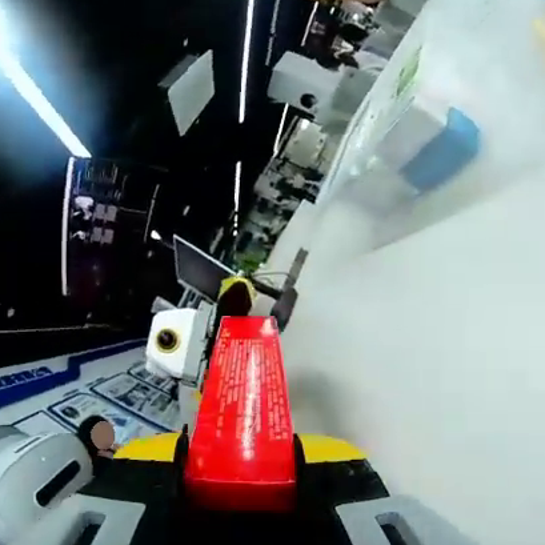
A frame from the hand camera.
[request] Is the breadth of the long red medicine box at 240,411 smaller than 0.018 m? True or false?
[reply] false
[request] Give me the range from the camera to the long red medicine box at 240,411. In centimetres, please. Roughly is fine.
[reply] 12 cm
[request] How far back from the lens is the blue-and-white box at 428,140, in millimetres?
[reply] 140 mm
